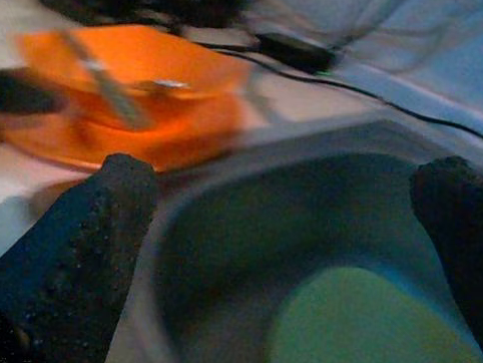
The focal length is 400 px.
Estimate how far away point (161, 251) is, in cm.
27.0
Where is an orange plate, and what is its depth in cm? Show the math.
Pixel: (203, 133)
Edge pixels: (23, 150), (239, 128)
Size in the image = √((239 − 23)² + (150 − 128)²) = 217 px
Actual size ≈ 19.1 cm
Depth = focal length × actual size ÷ size in the image = 400 × 19.1 ÷ 217 = 35.2 cm
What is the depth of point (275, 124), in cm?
43.9
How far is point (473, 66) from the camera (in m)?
0.468
